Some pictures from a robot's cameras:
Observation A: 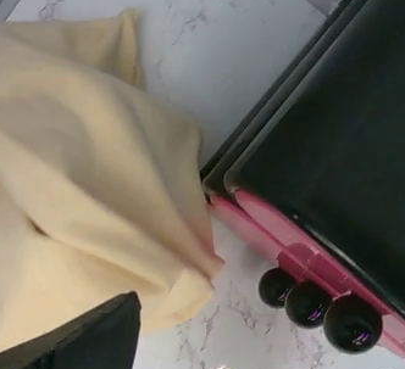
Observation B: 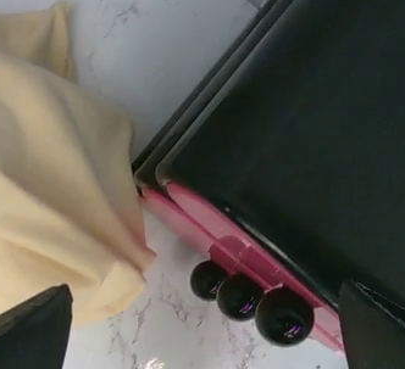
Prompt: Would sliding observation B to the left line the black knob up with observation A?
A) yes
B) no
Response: B)

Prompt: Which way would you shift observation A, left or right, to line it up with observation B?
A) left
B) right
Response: A)

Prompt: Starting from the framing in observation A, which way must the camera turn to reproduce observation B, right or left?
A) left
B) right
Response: B)

